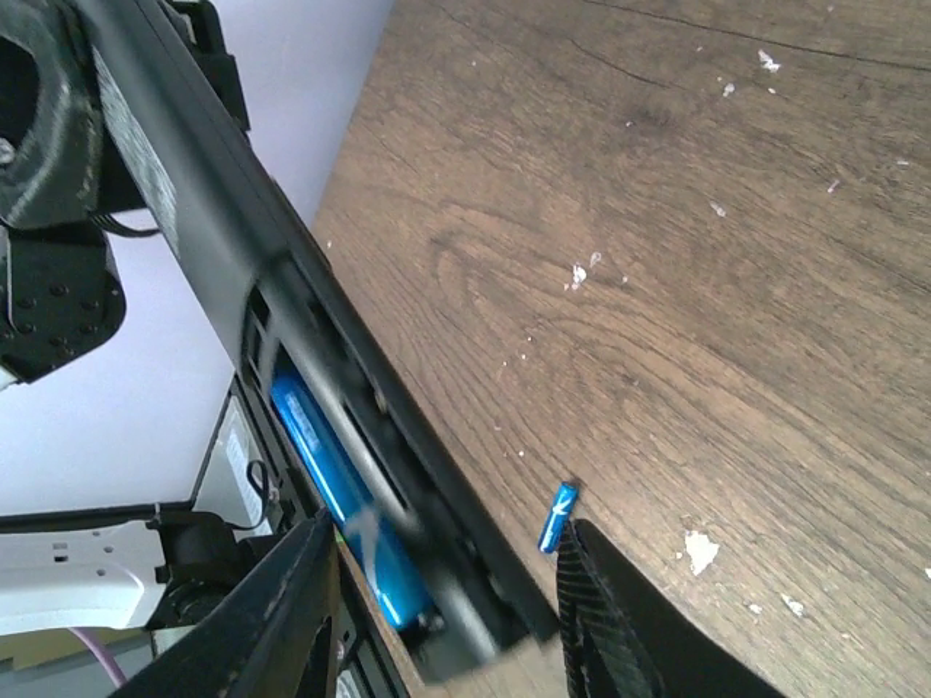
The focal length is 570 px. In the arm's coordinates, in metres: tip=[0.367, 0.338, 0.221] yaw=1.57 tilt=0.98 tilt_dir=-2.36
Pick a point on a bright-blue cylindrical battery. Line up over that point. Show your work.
Bright-blue cylindrical battery: pixel (396, 582)
Spot straight below the gripper: (831, 498)
Offset right in the picture ≈ 0.009 m, after correcting for the viewing angle (in raw pixels, the point is left of the landing spot)
Offset up in the picture ≈ 0.000 m
Picture right, in the arm's axes = (cos(yaw), sin(yaw)) = (cos(1.57), sin(1.57)) = (0.001, 1.000)
Picture up, in the arm's axes = (-sin(yaw), cos(yaw)) = (-1.000, 0.001)
Move = offset right * picture right + offset up * picture up = 0.009 * (0.001, 1.000) + 0.000 * (-1.000, 0.001) = (0.000, 0.009) m
New position = tip + move = (0.367, 0.338) + (0.000, 0.009) = (0.367, 0.347) m
Length of the move = sqrt(0.000^2 + 0.009^2) = 0.009 m
Lined up to begin with (within 0.02 m)? 0.009 < 0.02, so yes
